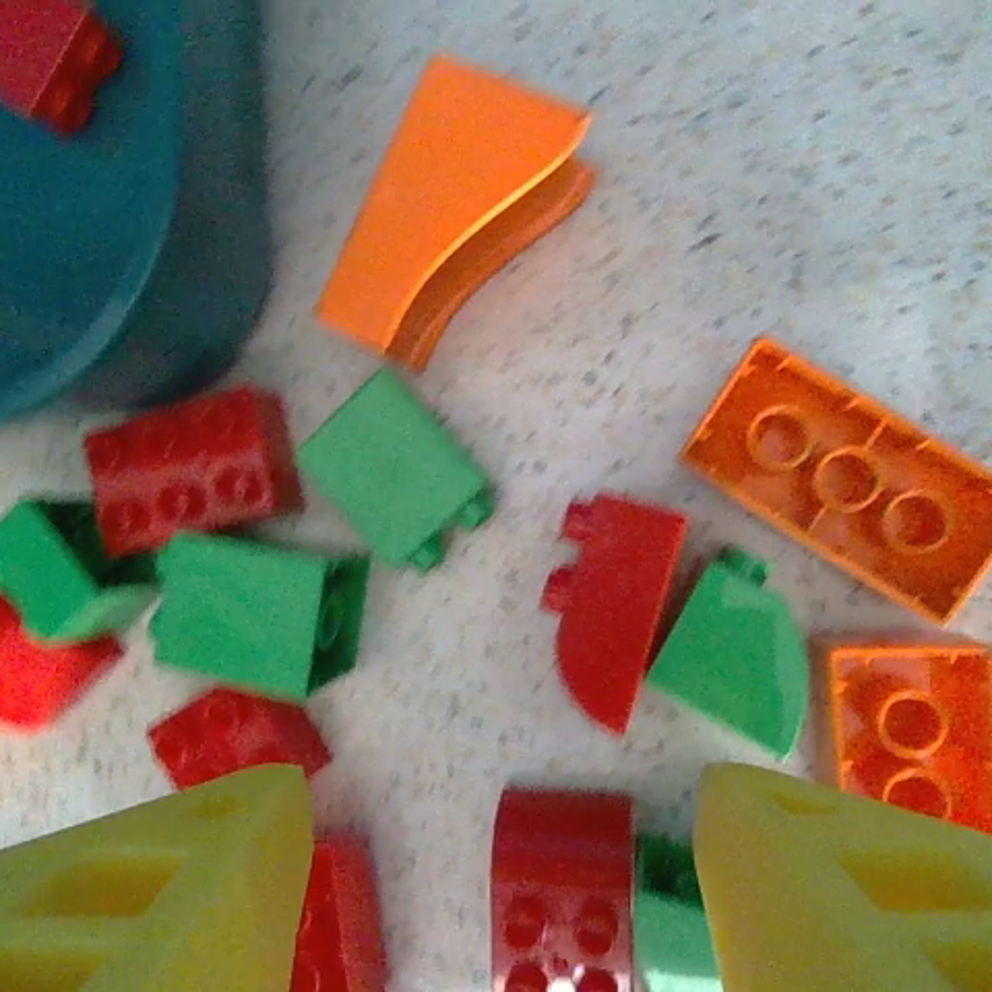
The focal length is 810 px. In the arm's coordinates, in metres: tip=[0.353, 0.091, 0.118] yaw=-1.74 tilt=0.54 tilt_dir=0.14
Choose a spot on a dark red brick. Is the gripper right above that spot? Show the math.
Dark red brick: at (563, 889)
Going straight down, the gripper lands at: (564, 689)
Offset right in the picture ≈ -0.002 m
Offset up in the picture ≈ -0.046 m
Picture right, in the arm's axes = (cos(yaw), sin(yaw)) = (cos(-1.74), sin(-1.74)) = (-0.168, -0.986)
Picture up, in the arm's axes = (-sin(yaw), cos(yaw)) = (0.986, -0.168)
Move = offset right × picture right + offset up × picture up = -0.002 × (-0.168, -0.986) + (-0.046) × (0.986, -0.168) = (-0.045, 0.010) m
New position = tip + move = (0.353, 0.091) + (-0.045, 0.010) = (0.308, 0.101) m
Distance to move = √((-0.045)² + 0.010²) = 0.046 m
Lined up (within 0.02 m)? 0.046 ≥ 0.02, so no
